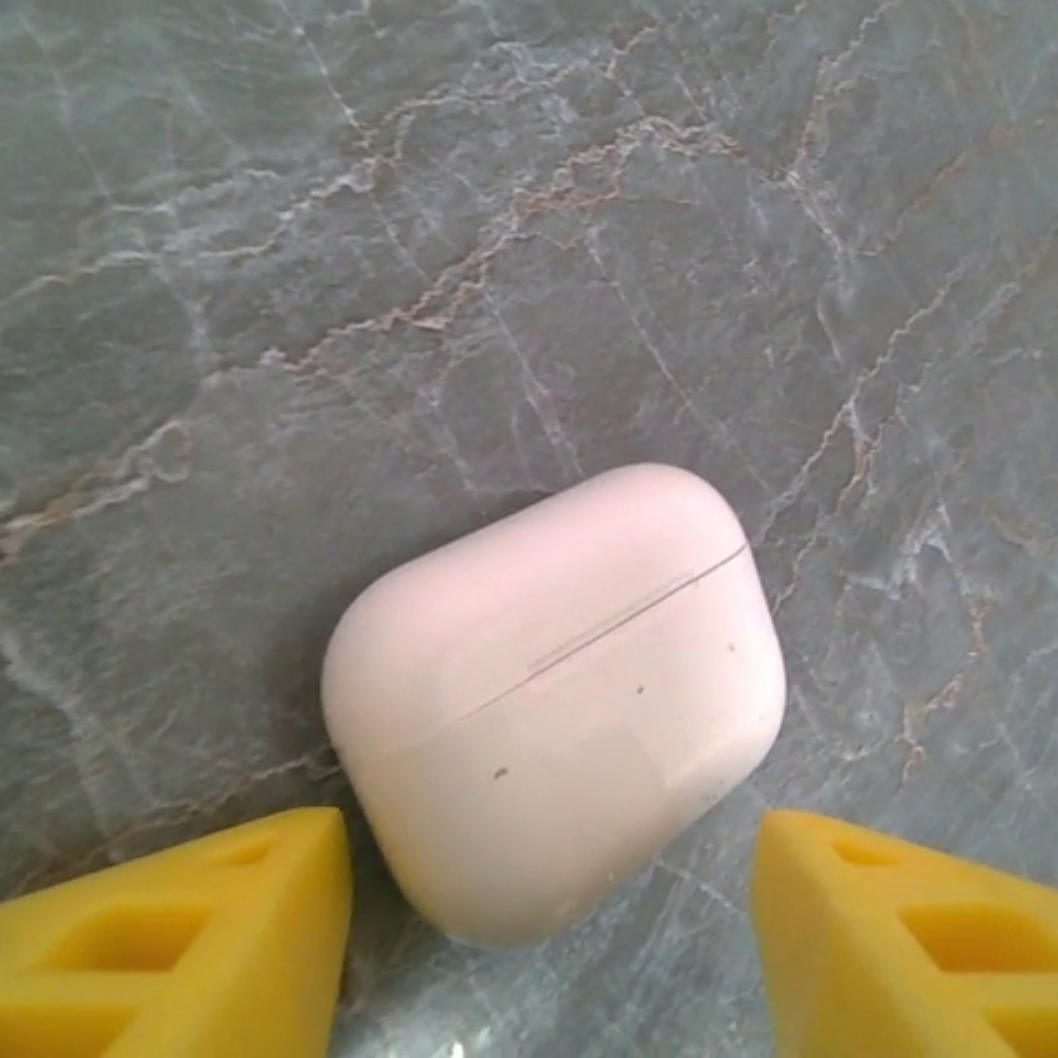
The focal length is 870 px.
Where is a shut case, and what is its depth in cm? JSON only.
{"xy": [552, 686], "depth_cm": 9.2}
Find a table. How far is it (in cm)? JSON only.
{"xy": [838, 265], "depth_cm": 16.4}
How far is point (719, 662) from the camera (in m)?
0.107
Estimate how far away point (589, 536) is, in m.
0.099
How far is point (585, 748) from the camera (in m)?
0.094
